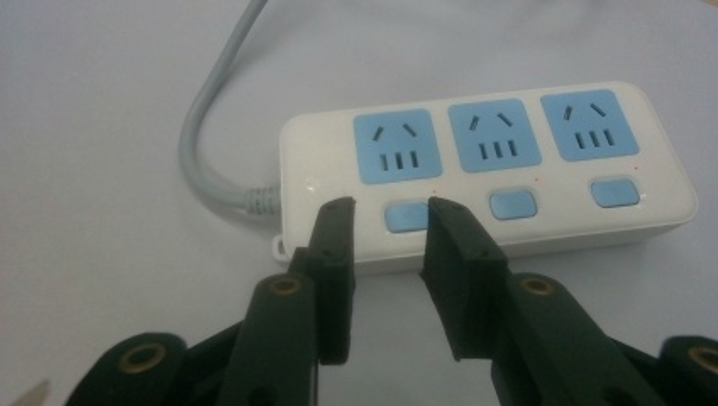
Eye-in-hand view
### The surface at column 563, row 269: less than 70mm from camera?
No.

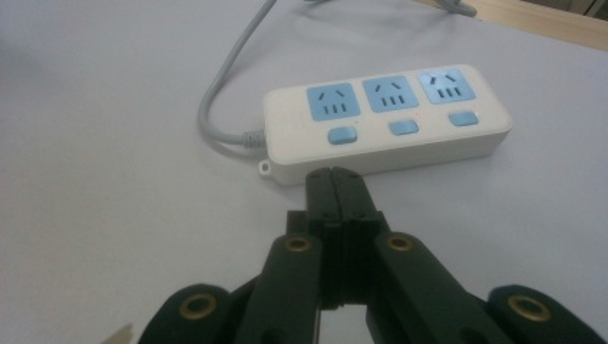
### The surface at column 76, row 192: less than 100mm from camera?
No.

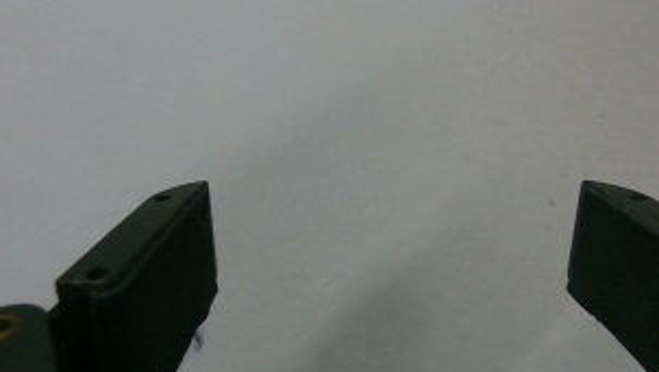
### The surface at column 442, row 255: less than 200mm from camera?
Yes.

